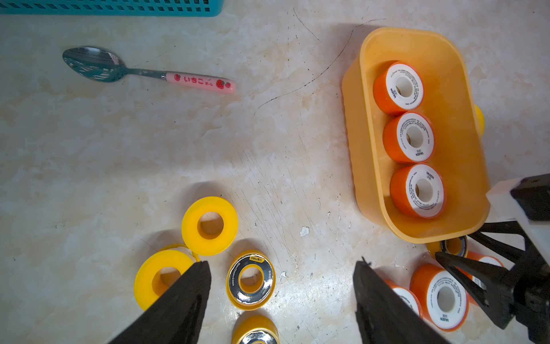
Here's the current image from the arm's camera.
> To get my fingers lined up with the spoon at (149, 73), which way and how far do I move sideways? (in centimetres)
Left: 15.1 centimetres.
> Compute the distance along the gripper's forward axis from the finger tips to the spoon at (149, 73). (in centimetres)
18.7 centimetres.
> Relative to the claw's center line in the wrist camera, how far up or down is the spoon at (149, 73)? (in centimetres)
Up: 7.7 centimetres.
